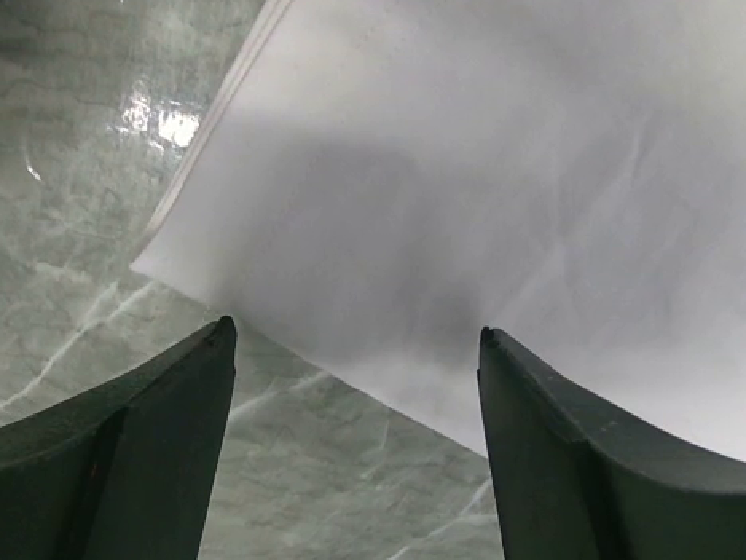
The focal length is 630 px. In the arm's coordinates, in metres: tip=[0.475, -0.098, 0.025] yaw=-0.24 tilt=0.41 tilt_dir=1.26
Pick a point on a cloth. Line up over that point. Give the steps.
Cloth: pixel (571, 115)
Where the gripper would land: (356, 314)
Error right in the picture ~ 0.047 m
Error up in the picture ~ 0.052 m
Picture right, in the arm's axes = (cos(yaw), sin(yaw)) = (cos(-0.24), sin(-0.24)) = (0.971, -0.238)
Picture up, in the arm's axes = (-sin(yaw), cos(yaw)) = (0.238, 0.971)
Move = error right * picture right + error up * picture up = 0.047 * (0.971, -0.238) + 0.052 * (0.238, 0.971) = (0.058, 0.039) m
Goal = tip + move = (0.475, -0.098) + (0.058, 0.039) = (0.533, -0.059) m
Length of the move = sqrt(0.058**2 + 0.039**2) = 0.070 m
Lined up already (within 0.02 m)? 0.070 >= 0.02, so no
